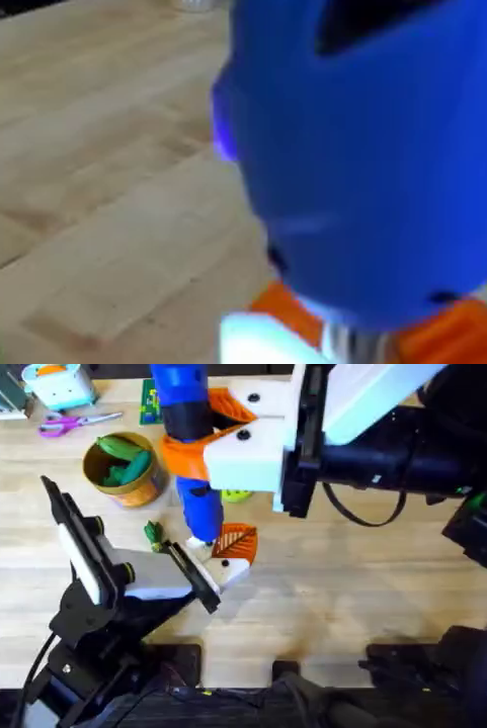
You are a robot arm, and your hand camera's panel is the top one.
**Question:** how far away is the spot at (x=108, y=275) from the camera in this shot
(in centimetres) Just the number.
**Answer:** 43.6

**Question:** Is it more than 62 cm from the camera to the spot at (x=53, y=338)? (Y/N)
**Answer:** N

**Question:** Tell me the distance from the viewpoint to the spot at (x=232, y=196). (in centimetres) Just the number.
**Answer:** 53.4

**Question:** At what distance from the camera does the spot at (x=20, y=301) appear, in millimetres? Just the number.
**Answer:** 407

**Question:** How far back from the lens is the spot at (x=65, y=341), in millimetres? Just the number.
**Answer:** 385

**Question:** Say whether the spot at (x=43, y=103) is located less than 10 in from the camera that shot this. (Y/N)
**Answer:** N

